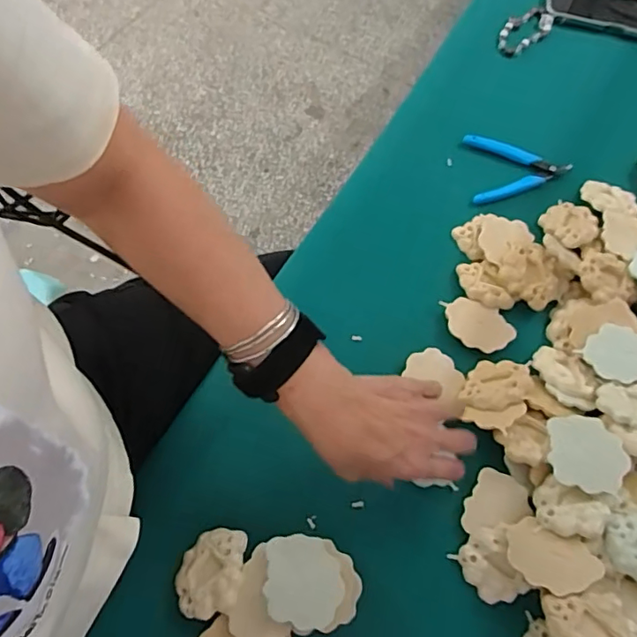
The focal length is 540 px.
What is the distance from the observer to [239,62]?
5.476 ft

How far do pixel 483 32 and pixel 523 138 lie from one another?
0.560 ft

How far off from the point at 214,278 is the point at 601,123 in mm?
584

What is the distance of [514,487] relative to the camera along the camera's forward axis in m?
0.45

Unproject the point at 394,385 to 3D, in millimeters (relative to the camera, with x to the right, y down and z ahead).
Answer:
(56, 49, 389)

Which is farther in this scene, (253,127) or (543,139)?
(253,127)

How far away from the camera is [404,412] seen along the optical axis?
37.8 centimetres

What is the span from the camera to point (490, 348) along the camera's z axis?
19.91 inches

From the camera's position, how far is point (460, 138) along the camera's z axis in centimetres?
62.9

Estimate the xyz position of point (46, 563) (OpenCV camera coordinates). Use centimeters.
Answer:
(-11.9, 10.7, 23.3)

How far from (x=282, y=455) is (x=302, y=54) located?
1.55m

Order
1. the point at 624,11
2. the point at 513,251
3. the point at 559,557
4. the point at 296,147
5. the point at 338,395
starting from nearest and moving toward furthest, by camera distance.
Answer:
the point at 338,395
the point at 559,557
the point at 513,251
the point at 624,11
the point at 296,147

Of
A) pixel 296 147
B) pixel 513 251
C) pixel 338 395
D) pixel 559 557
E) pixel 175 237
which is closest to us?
pixel 175 237

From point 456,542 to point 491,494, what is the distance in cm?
5.0

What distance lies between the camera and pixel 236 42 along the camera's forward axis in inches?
67.13

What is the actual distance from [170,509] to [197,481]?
30 mm

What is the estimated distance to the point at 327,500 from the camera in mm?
451

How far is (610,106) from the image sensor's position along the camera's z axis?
0.69 m

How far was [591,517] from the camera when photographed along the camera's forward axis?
0.41m

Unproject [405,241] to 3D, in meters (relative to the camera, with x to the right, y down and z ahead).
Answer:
(0.093, -0.082, 0.576)

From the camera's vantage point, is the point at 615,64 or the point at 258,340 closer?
the point at 258,340

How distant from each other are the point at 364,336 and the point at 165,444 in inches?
8.07
